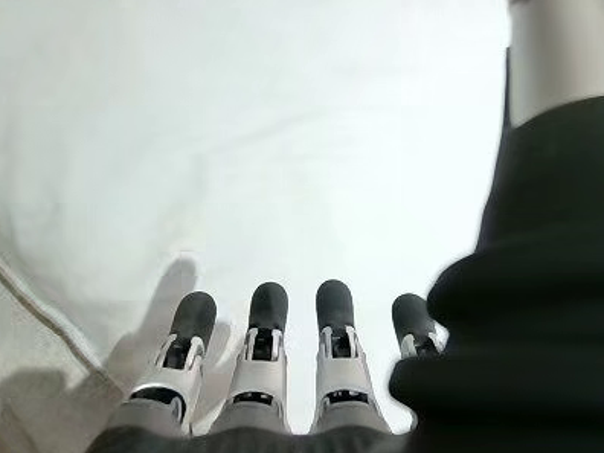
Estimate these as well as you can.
Are the camera and the point at (301, 391) less than 18 inches apart? (yes/no) -> Yes
Please compare the point at (478, 185) and the point at (109, 394) and say which is nearer to the camera. Answer in a sentence. -> I'd say the point at (109, 394).
What's the distance from my viewpoint to the point at (167, 308)? Answer in a sentence. -> Its depth is about 10.8 inches.
Estimate the true distance between the point at (301, 391) and the point at (478, 185). Tell me briefly. -> 9.2 inches or so.
